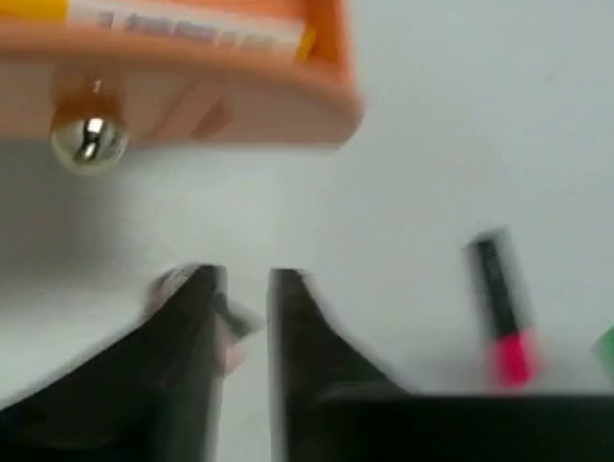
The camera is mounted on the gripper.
Depth comparison between pixel (275, 266) and pixel (486, 143): which is farther?
pixel (486, 143)

please estimate depth for pixel (201, 2)
(Unit: centimeters)
roughly 26.0 cm

What is the Euclidean distance between pixel (251, 449) and pixel (256, 26) in centimeters?
roughly 25.9 cm

Which object, pixel (143, 93) or pixel (516, 334), has more distance to the camera?
pixel (516, 334)

Estimate the distance from the camera to pixel (251, 449). (Unit: centimeters)
roughly 42.6 cm

What is the distance between the camera and pixel (256, 26) in centimeters?
roughly 26.4 cm

